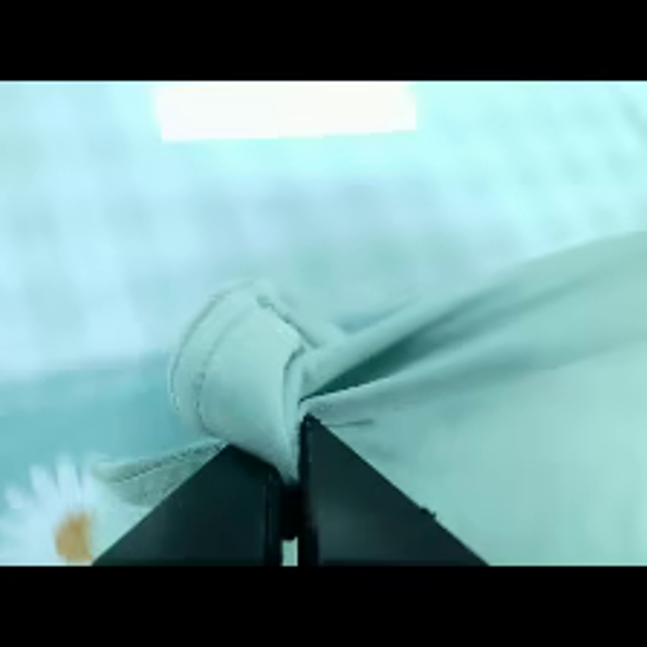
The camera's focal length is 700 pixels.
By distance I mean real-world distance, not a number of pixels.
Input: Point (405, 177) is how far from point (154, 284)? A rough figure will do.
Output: It comes to 291 millimetres.
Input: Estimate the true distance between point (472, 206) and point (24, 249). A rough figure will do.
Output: It's about 435 millimetres.
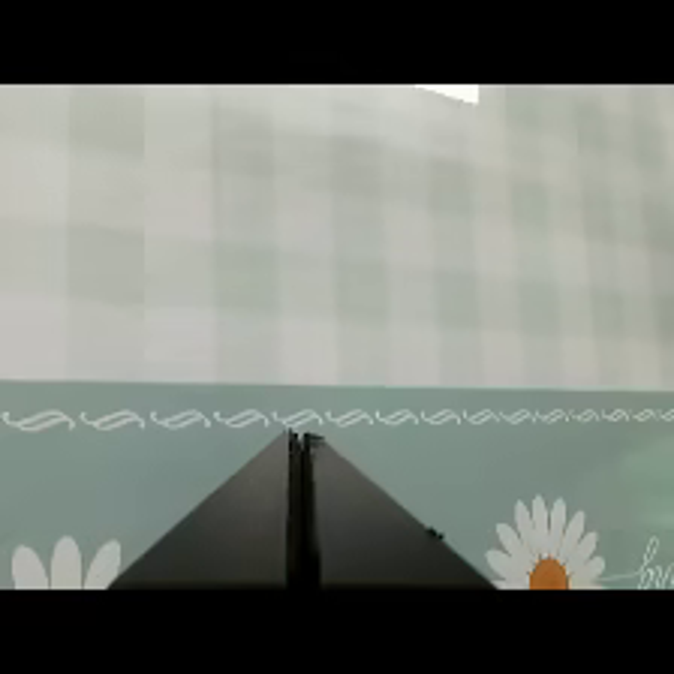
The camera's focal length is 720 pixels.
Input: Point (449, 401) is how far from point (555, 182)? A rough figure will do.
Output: It comes to 203 millimetres.
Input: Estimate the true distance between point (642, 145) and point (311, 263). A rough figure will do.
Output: It's about 352 millimetres.
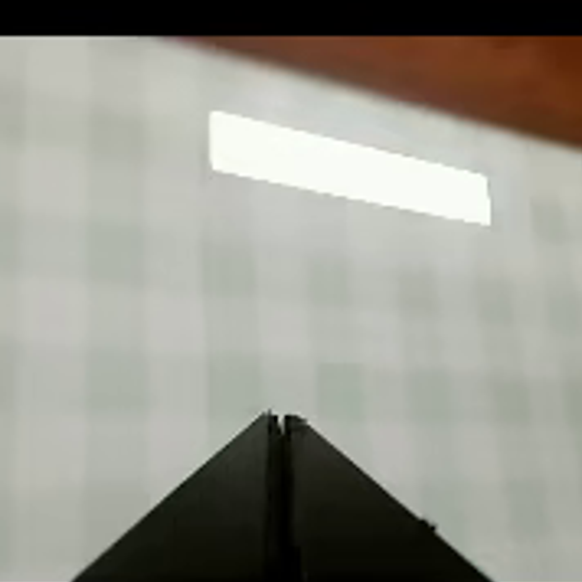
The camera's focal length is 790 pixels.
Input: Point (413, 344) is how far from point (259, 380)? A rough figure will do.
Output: It comes to 126 millimetres.
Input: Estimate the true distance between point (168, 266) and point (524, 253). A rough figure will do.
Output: It's about 306 millimetres.
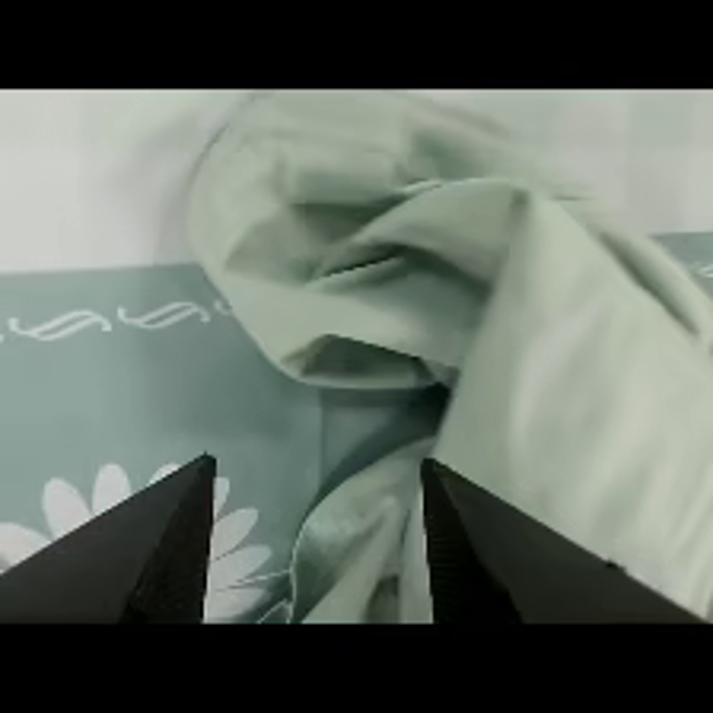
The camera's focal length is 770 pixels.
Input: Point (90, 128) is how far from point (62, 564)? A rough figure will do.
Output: It comes to 208 millimetres.
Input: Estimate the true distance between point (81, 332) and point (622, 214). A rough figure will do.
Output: It's about 248 millimetres.
